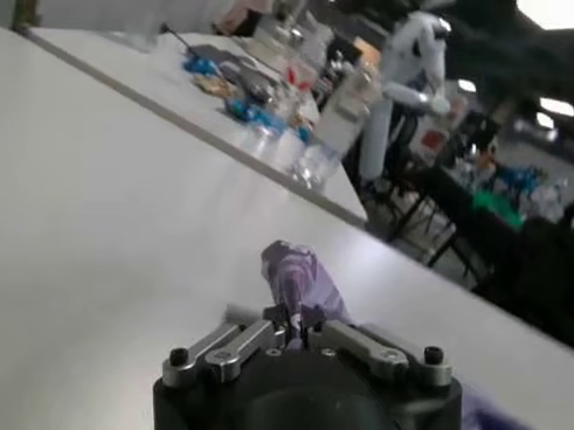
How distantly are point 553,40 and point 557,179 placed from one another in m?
2.322

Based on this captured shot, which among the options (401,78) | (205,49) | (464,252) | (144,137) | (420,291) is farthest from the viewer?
(464,252)

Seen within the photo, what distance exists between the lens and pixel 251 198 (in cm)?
47.1

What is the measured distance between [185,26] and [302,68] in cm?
339.0

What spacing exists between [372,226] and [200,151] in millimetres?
3122

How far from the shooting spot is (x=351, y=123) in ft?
2.044

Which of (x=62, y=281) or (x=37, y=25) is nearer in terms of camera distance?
(x=62, y=281)

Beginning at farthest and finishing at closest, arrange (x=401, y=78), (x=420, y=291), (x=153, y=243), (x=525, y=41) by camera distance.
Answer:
(x=525, y=41)
(x=401, y=78)
(x=420, y=291)
(x=153, y=243)

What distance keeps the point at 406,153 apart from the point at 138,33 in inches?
132.63

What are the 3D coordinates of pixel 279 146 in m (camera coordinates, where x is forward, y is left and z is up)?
(0.744, 0.014, 0.131)

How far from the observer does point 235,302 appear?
0.951ft

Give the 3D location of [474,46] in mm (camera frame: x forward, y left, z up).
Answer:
(6709, -3181, 2873)

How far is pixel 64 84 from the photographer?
44.5cm

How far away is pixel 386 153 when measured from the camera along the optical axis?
388.3 cm

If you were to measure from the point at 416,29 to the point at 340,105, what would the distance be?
1.638 m

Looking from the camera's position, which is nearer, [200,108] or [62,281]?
[62,281]

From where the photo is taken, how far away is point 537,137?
6.896m

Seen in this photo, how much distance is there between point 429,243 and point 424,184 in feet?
3.481

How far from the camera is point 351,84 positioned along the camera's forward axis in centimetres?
60.7

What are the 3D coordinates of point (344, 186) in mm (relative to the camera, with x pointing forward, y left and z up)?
(758, -110, 55)

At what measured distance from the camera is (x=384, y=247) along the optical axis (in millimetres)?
580

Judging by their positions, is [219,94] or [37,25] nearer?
[37,25]

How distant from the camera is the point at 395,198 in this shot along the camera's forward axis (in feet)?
14.421
